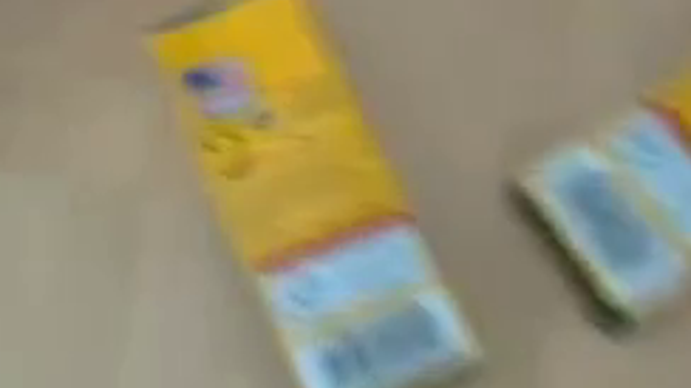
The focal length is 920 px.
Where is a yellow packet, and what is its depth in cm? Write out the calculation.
Position in the image: (301, 185)
Edges: (231, 238), (387, 165)
Size in pixels = sqrt((387 - 231)**2 + (238 - 165)**2) = 172 px
Real size ~ 3.8 cm
Distance from the camera = focal length * real size / size in pixels = 920 * 3.8 / 172 = 20.3 cm
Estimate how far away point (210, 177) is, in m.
0.210
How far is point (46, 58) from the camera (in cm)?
22.8
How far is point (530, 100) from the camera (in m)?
0.212
